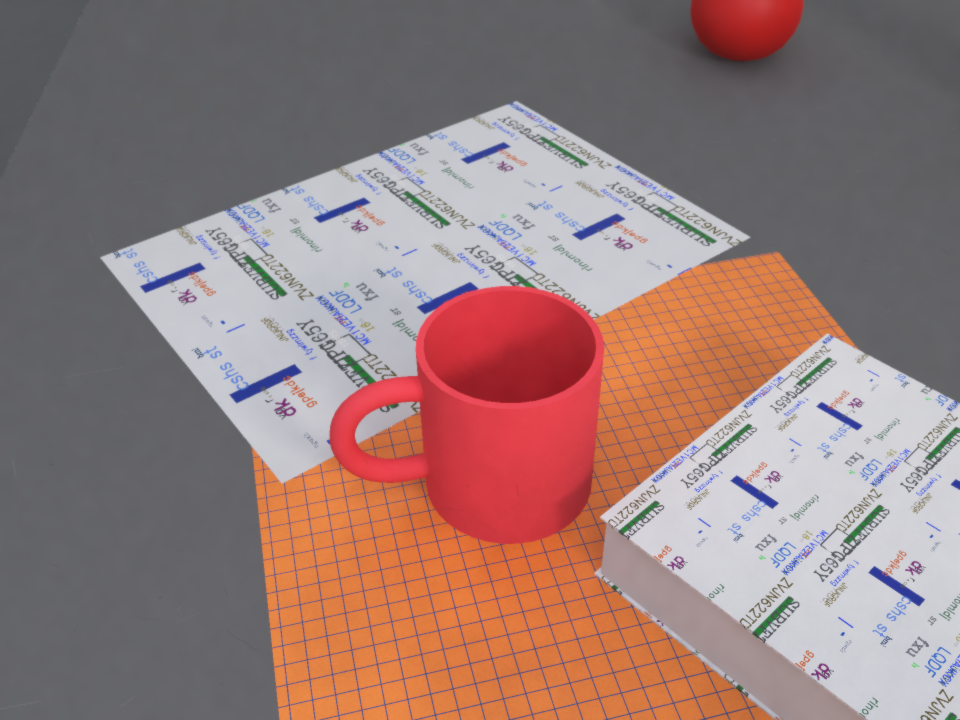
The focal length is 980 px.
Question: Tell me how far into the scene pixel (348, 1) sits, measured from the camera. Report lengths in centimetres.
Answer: 81.4 cm

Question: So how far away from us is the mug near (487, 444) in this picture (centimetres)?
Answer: 35.6 cm

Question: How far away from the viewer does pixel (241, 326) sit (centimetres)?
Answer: 49.7 cm

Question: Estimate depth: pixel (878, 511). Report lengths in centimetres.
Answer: 35.8 cm

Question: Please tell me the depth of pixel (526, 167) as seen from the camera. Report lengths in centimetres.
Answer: 61.0 cm

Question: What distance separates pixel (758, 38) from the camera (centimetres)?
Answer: 67.9 cm

